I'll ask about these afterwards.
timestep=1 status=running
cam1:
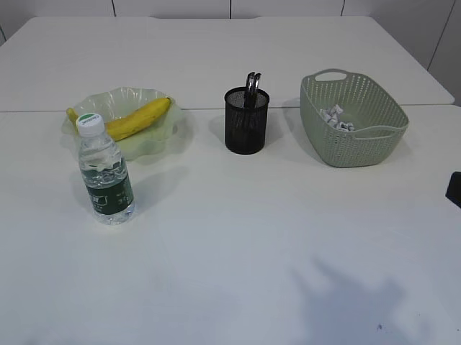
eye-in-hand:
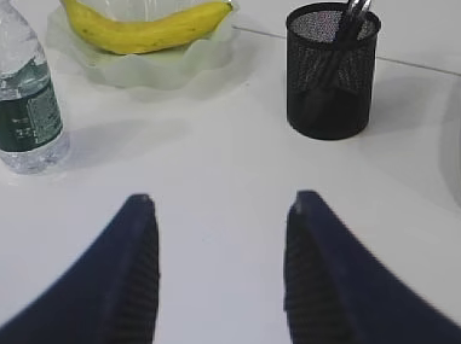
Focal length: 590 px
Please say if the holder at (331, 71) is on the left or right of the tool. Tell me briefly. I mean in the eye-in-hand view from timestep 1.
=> Looks like right.
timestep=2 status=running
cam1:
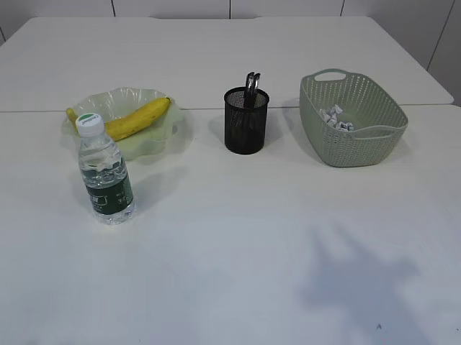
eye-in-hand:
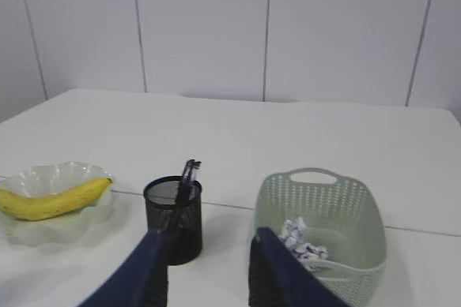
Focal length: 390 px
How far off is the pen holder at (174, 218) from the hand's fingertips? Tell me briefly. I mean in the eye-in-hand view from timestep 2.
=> Distance is 40.2 centimetres.
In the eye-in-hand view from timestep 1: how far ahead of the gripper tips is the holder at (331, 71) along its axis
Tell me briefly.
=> Roughly 36.5 centimetres ahead of the tips.
